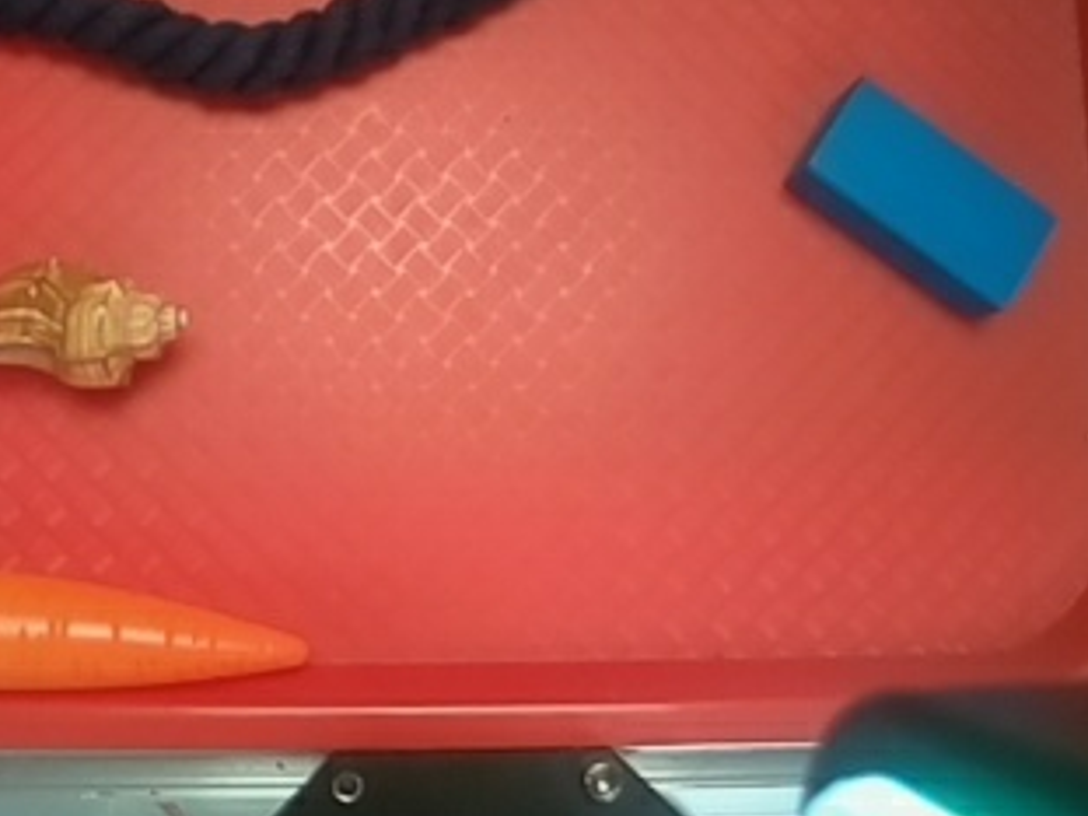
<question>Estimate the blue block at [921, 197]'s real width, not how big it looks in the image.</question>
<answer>3.4 centimetres</answer>
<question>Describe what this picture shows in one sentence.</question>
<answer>A red tray with a woven texture holds a blue block, a golden-brown spiral shell, an orange carrot and a piece of dark twisted rope, with part of a gripper visible at the bottom right.</answer>
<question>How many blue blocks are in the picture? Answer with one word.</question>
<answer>One</answer>
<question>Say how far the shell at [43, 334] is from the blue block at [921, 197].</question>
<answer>21.3 centimetres</answer>
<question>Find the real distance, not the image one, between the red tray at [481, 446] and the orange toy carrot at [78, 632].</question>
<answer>10.6 centimetres</answer>
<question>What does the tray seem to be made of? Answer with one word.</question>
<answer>Plastic</answer>
